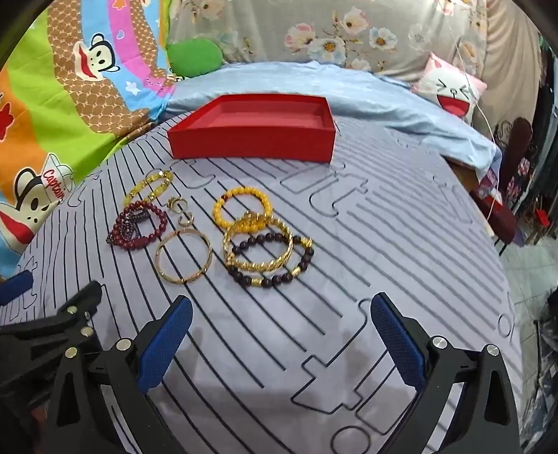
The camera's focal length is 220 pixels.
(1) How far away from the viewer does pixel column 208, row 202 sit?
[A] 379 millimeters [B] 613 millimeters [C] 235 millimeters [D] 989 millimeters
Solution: C
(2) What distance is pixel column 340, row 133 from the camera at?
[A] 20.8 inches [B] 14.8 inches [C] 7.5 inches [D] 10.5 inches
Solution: B
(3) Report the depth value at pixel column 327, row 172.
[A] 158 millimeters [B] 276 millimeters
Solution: B
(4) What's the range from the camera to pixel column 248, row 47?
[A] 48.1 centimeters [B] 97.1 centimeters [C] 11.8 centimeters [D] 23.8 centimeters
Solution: B
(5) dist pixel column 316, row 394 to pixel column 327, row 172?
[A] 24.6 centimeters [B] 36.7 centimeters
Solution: A
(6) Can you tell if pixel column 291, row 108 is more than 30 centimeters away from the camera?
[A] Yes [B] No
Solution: A
